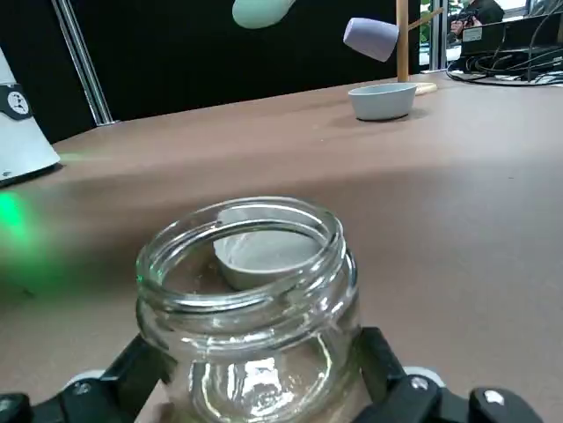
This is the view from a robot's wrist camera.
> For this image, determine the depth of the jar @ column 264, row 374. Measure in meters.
Around 0.11 m
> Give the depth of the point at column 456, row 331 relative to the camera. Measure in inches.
Around 6 in
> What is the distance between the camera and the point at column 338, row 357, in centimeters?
Around 13 cm
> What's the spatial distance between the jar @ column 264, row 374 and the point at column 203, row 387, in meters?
Around 0.02 m
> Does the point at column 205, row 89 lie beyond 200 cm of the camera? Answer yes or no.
No
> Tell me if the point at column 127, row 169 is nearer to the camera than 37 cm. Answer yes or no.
No
